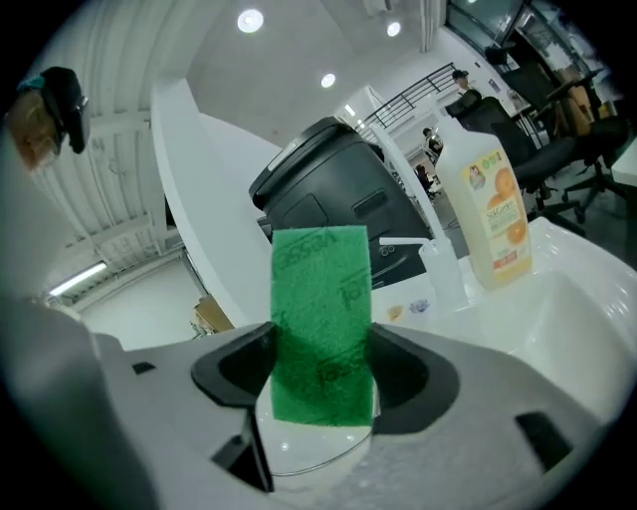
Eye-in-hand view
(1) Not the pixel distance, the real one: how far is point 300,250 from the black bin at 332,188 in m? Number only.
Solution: 0.442
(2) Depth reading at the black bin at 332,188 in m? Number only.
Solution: 0.489
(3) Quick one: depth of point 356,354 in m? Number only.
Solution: 0.094
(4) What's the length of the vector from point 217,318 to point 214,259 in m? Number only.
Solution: 1.105
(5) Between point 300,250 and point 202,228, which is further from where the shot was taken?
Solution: point 202,228
